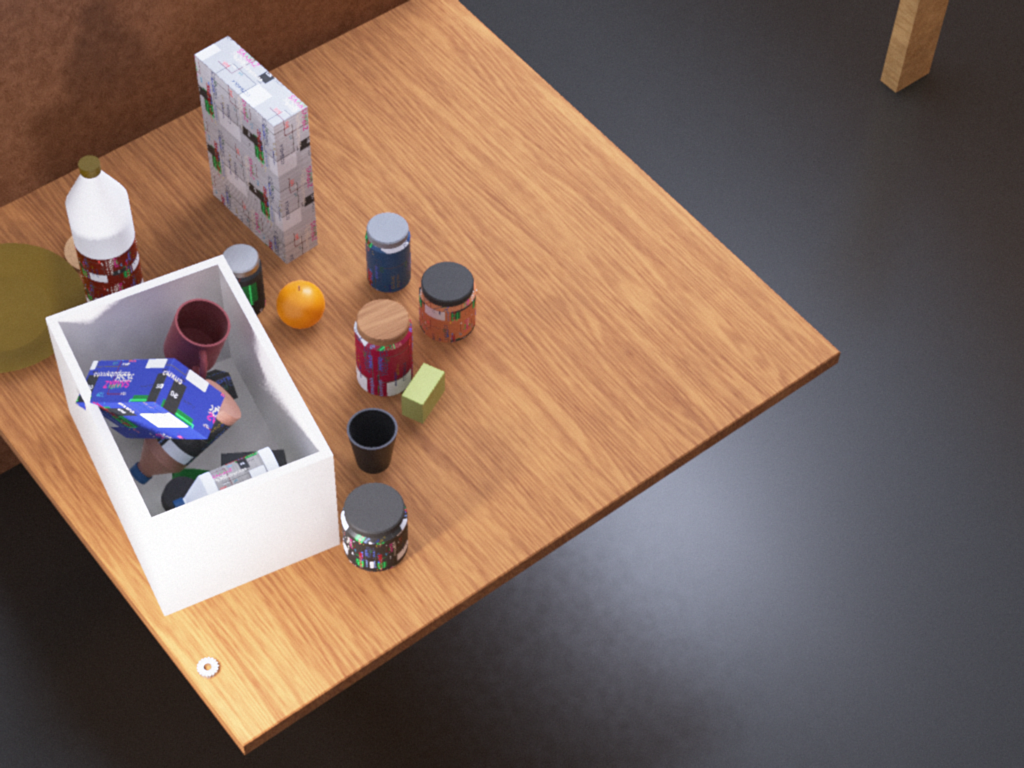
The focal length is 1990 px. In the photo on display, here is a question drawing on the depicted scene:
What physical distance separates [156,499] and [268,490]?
0.29 meters

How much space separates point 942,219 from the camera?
4.02 meters

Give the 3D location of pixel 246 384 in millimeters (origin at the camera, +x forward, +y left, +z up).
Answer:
(2922, 391, -1)

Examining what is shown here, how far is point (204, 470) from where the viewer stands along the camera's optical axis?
9.083 ft

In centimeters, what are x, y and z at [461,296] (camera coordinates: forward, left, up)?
(291.9, 7.4, 12.9)

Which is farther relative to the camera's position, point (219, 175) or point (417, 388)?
point (219, 175)

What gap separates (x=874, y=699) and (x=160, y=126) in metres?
1.53

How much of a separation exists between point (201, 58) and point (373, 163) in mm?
398

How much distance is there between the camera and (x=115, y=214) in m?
2.81

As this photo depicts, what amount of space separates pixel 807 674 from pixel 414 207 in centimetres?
104.7

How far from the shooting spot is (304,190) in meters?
2.98

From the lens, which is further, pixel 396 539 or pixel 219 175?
pixel 219 175

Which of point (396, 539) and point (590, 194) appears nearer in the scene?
point (396, 539)

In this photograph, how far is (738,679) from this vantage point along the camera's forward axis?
338.4 centimetres

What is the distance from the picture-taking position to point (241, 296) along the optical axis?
275.3 cm

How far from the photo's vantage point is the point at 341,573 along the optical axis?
2.75 m

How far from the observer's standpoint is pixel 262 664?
2.66m

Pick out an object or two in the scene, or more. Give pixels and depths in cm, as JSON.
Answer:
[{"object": "cup", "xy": [372, 439], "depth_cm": 286.3}, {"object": "box", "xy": [153, 398], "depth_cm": 255.7}]
